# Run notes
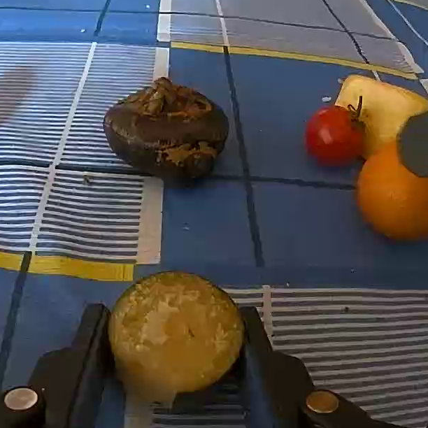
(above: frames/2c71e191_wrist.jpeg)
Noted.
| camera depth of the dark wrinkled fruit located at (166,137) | 0.153 meters |
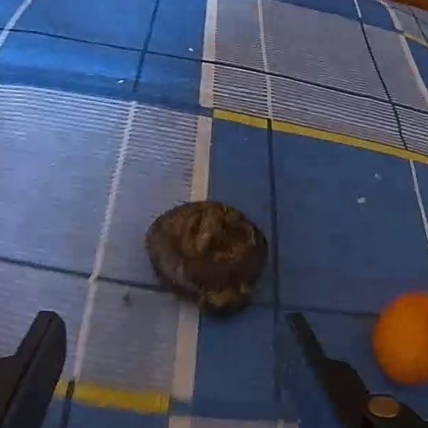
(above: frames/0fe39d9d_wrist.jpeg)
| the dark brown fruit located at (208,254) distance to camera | 0.159 meters |
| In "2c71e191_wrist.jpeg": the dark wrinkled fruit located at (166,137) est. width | 0.045 meters |
